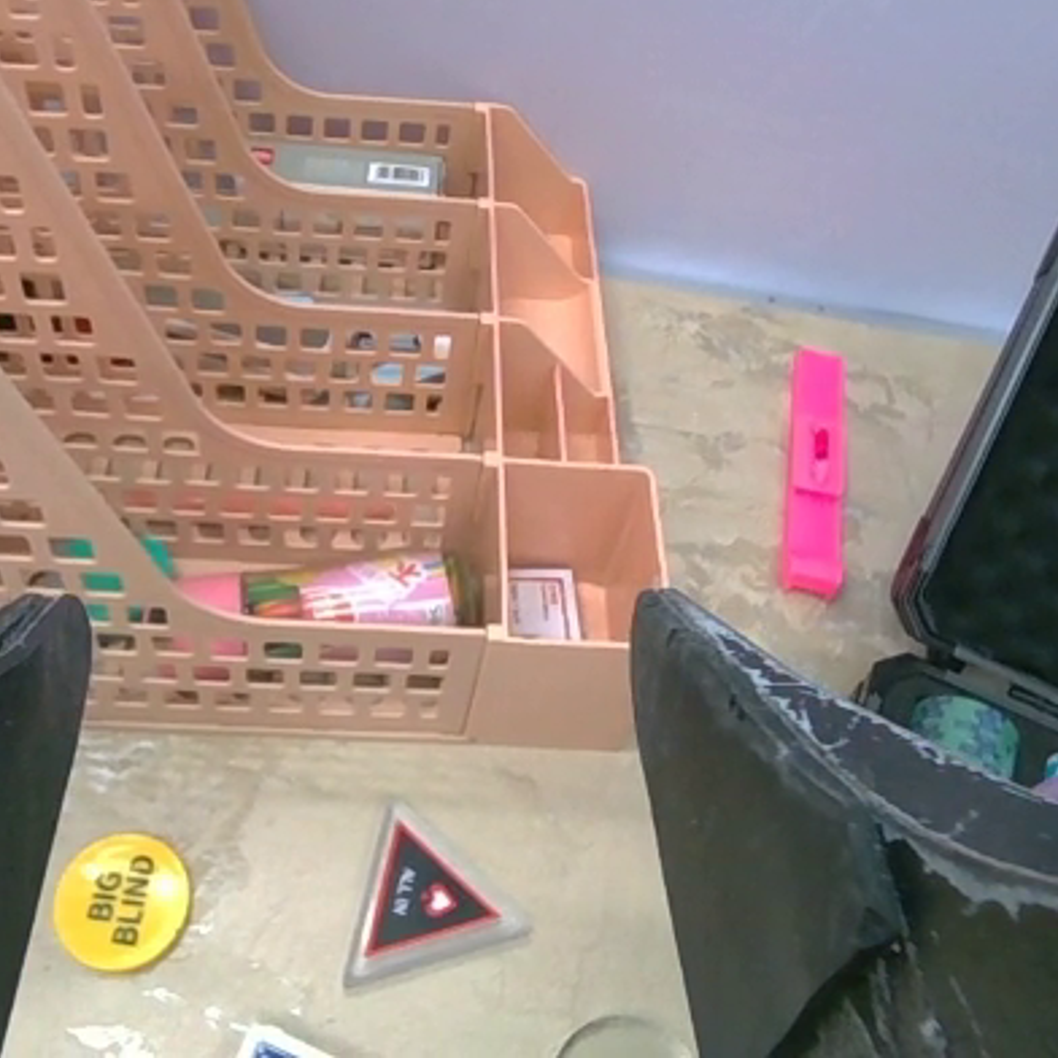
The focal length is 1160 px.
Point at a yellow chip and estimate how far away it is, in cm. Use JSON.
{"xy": [125, 889], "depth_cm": 43.1}
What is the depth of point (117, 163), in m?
0.457
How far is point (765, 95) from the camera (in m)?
0.603
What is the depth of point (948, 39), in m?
0.564
